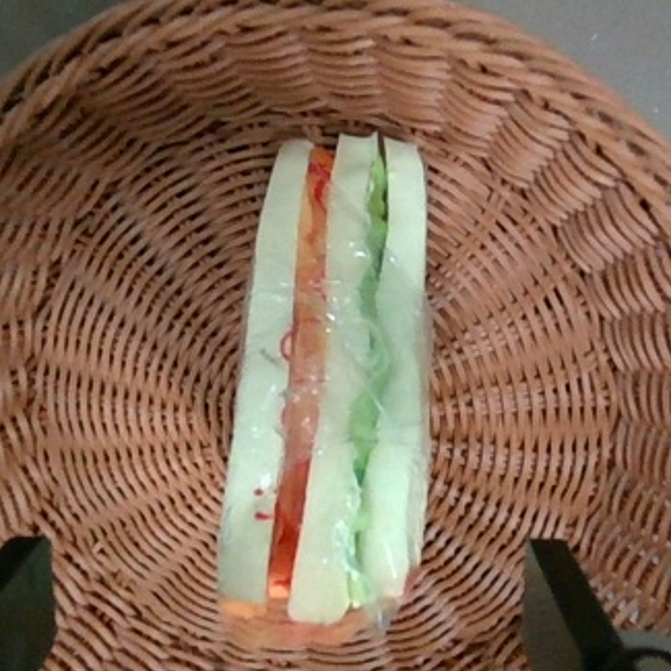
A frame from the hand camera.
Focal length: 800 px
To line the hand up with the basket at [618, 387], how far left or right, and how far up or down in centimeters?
right 10.5, up 0.0

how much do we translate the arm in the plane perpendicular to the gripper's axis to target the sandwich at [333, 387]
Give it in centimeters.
right 0.7, up 2.1

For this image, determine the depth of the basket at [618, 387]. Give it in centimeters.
28.0

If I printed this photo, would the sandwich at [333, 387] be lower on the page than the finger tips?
no

